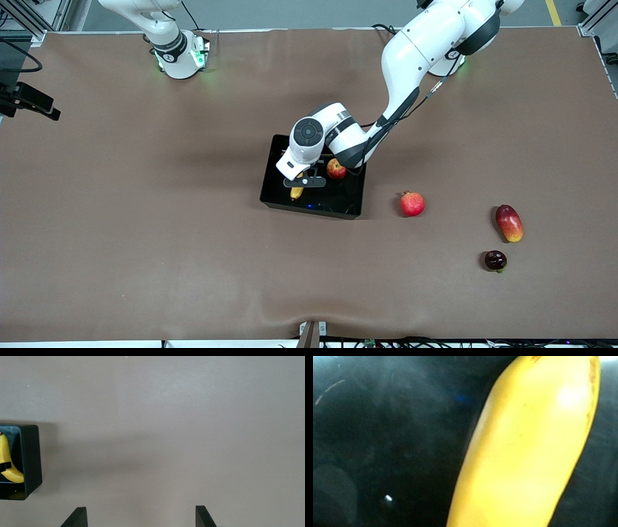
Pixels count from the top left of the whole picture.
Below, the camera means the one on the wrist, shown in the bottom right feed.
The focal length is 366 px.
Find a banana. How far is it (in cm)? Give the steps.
Location: (519, 490)
Edge pixels: (454, 490), (551, 518)
Apparent size = √((551 − 454)² + (518 − 490)²) = 101 px
Physical size ≈ 3.5 cm
Depth = focal length × physical size ÷ apparent size = 366 × 3.5 ÷ 101 = 12.7 cm
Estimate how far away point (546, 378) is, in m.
0.106
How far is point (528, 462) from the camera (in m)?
0.113
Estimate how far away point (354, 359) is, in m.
0.157
